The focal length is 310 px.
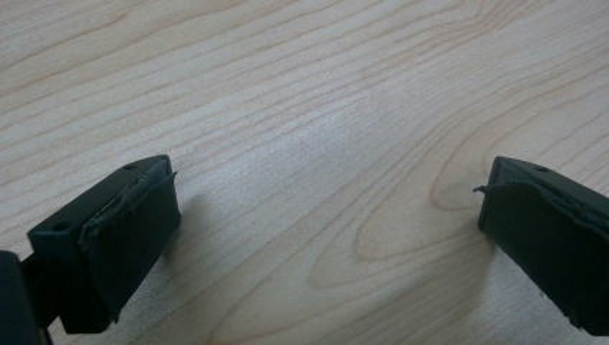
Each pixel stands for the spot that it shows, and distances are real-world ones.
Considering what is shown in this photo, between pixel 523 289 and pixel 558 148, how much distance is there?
5.7cm

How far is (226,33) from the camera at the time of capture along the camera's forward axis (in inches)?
5.38

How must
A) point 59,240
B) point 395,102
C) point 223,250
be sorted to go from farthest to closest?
point 395,102
point 223,250
point 59,240

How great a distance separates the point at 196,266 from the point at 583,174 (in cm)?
14.2

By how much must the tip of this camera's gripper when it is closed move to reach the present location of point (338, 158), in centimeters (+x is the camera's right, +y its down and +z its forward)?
(0.2, -0.7, 0.3)

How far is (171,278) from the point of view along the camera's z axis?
98 mm

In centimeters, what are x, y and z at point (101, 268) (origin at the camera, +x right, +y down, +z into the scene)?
(-3.9, 1.8, 6.0)

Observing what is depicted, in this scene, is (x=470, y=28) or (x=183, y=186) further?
(x=470, y=28)

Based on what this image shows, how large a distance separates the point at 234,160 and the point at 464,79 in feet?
0.327

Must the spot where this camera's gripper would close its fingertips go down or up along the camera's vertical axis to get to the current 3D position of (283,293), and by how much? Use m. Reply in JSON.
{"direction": "down", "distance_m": 0.036}

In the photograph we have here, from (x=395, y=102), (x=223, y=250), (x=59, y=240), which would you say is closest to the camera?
(x=59, y=240)

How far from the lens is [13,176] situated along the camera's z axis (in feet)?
0.361

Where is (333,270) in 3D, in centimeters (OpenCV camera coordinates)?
(0.9, 3.1, 10.0)

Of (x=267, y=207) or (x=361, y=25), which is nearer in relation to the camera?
(x=267, y=207)

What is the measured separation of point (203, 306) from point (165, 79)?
8.9 centimetres

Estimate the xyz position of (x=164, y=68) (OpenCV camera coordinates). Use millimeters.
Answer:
(-58, -43, 129)

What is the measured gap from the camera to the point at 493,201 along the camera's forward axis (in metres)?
0.085

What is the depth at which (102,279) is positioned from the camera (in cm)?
6.0

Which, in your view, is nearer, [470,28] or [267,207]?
[267,207]

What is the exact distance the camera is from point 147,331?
9.3cm

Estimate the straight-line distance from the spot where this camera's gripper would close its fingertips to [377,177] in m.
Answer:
0.016

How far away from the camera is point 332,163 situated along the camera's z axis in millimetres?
114

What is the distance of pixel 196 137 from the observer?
11.7cm

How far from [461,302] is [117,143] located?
13.1 centimetres

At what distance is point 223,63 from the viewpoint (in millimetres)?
130

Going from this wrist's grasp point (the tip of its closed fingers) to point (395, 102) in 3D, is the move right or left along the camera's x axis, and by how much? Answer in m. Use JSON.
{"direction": "right", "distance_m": 0.027}
